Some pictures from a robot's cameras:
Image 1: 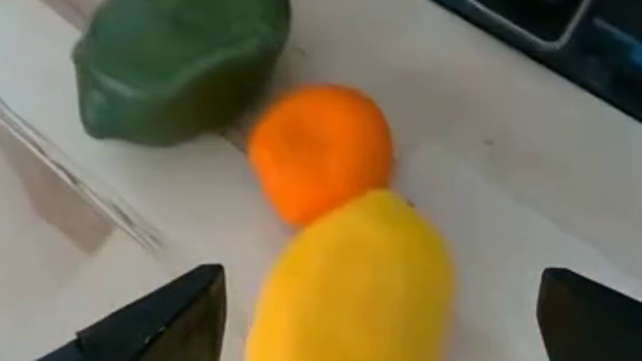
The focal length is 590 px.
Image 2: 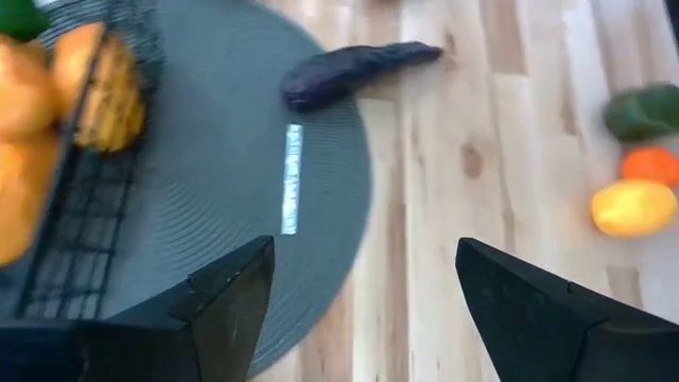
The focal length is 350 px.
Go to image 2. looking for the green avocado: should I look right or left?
right
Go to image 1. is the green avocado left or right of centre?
left
